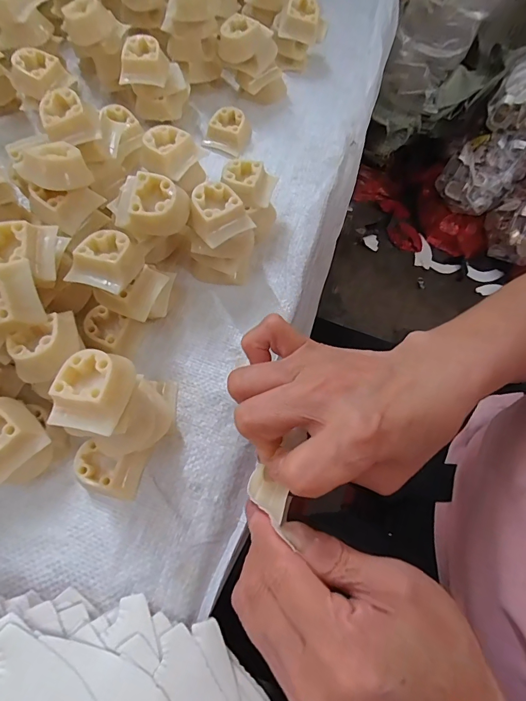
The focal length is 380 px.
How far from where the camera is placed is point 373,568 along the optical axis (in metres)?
0.17

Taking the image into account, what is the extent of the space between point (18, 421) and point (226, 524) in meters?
0.14

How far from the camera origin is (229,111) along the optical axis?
36.0 cm

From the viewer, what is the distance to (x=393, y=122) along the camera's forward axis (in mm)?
970

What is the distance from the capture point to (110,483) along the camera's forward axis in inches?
9.47

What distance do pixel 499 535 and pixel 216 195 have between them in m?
0.29

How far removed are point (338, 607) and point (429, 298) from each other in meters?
1.11

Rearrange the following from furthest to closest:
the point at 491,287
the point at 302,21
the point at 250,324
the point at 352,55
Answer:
the point at 491,287
the point at 352,55
the point at 302,21
the point at 250,324

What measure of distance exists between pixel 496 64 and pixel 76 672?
1398mm

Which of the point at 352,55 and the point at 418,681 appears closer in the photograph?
the point at 418,681

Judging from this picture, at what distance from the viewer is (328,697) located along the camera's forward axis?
0.14 m

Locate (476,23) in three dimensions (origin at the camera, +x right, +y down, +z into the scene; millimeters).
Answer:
(504, -772, 906)

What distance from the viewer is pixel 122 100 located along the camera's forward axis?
38.8cm

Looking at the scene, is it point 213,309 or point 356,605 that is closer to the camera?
point 356,605

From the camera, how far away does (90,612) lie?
21.9 centimetres

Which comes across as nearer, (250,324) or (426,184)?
(250,324)

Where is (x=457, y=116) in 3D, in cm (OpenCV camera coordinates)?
(53.7, -64.5, 105.9)

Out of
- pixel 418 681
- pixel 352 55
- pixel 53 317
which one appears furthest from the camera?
pixel 352 55

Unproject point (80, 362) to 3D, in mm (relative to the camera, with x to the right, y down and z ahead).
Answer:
(-98, 7, 206)

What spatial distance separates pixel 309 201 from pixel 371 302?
0.84 m

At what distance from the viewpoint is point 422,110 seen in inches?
39.08

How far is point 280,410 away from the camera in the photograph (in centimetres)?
17.6

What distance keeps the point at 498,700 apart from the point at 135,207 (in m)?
0.31
